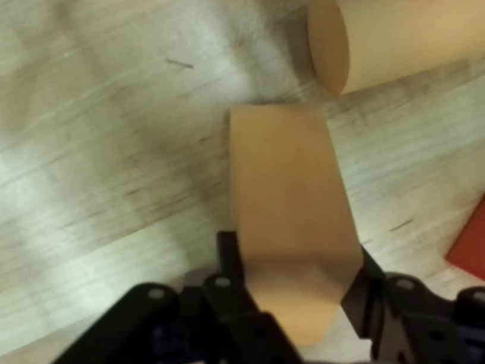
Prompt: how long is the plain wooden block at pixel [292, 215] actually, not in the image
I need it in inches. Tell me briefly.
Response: 3.8 inches, roughly.

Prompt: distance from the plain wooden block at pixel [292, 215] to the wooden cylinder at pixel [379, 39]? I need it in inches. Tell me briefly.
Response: That's roughly 2.5 inches.

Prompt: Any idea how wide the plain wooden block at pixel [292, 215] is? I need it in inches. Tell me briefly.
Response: 1.4 inches wide.

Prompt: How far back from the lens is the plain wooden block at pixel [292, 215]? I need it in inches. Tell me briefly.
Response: The plain wooden block at pixel [292, 215] sits about 5.5 inches away.

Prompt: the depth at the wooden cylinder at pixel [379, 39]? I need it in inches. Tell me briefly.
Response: Looks like 5.6 inches.

